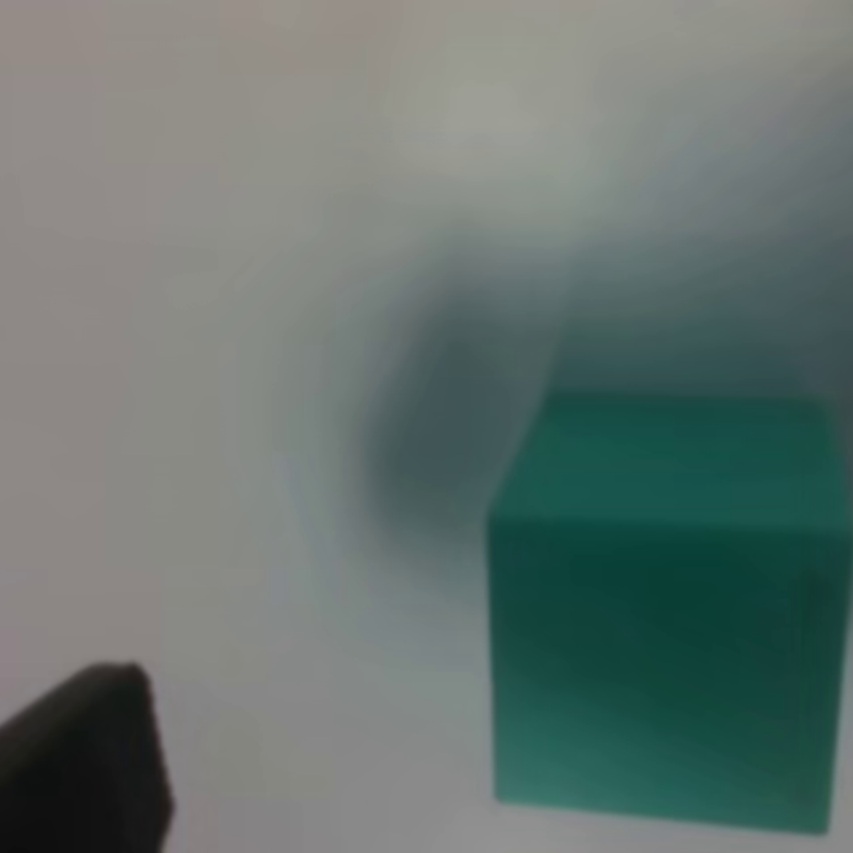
[INFO] TCP approach offset of the teal cube seen at (672, 534) (mm): 6
[INFO] Tool tip up/down in camera frame to the teal cube seen at (672, 534): up
